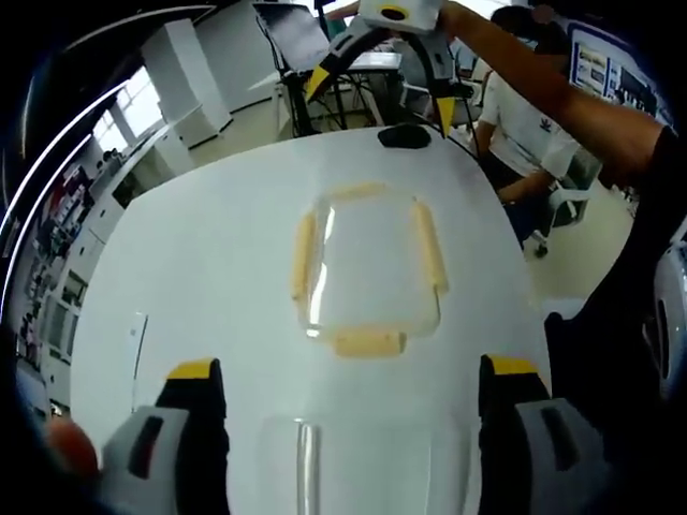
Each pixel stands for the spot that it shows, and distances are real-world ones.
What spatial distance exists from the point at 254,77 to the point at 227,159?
4.315 m

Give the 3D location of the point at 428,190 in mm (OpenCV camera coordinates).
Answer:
(115, -95, 303)

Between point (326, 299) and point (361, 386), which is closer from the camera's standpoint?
point (361, 386)

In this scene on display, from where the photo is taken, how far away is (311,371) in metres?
0.196

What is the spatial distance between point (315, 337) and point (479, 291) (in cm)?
17.8

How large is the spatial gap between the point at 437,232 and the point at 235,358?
28.0 cm

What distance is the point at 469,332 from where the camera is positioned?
19.0cm

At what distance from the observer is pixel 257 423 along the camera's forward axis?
0.169 m

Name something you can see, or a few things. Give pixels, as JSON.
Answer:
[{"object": "clear box", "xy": [311, 467]}]

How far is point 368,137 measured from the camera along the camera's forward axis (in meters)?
0.417

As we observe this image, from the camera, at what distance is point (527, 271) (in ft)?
0.682

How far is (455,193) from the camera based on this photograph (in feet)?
0.958

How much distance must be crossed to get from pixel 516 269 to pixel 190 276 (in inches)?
17.86

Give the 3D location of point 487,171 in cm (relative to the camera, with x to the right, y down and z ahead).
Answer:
(52.5, -32.3, 69.6)

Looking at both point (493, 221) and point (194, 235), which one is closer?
point (493, 221)

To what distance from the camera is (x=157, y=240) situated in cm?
37.4

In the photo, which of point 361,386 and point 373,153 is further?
point 373,153

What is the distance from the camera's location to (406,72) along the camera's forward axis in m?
1.139
